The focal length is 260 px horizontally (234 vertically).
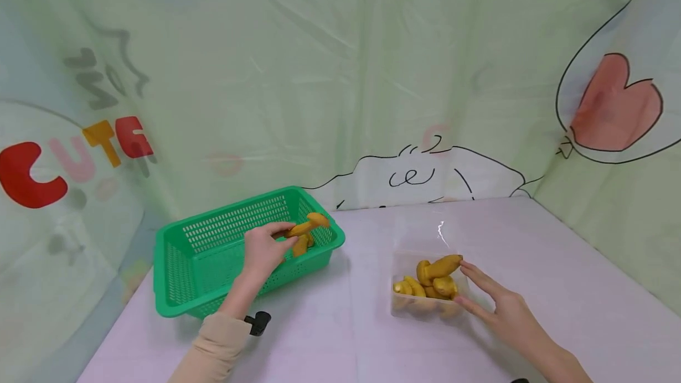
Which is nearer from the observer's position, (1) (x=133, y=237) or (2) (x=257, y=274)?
(2) (x=257, y=274)

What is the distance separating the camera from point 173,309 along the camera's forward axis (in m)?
0.402

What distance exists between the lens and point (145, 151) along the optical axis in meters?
0.595

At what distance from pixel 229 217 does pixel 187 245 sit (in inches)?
4.65

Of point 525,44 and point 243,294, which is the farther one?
point 525,44

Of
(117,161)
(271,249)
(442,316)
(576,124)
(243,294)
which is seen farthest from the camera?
(576,124)

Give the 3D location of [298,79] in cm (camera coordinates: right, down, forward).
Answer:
(-8.0, -23.3, 49.8)

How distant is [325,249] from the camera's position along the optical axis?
500 mm

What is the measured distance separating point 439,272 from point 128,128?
711 mm

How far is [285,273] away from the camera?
1.641ft

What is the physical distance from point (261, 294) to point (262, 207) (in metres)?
0.243

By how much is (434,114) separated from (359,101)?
0.524 ft

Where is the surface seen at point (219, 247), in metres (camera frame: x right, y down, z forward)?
(-0.306, 0.157, 0.653)

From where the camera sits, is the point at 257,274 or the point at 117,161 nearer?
the point at 257,274

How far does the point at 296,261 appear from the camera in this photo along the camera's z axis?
464mm

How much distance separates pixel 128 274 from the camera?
21.08 inches

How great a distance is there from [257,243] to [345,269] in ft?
0.800

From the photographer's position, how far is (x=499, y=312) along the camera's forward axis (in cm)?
37.1

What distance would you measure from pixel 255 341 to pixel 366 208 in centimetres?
43.9

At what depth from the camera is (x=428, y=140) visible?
0.605 meters

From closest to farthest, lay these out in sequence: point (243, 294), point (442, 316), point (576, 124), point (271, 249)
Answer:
1. point (243, 294)
2. point (271, 249)
3. point (442, 316)
4. point (576, 124)

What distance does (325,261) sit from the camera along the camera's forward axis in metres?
0.571

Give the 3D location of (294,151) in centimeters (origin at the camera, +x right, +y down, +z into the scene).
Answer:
(-10.8, -10.2, 61.2)
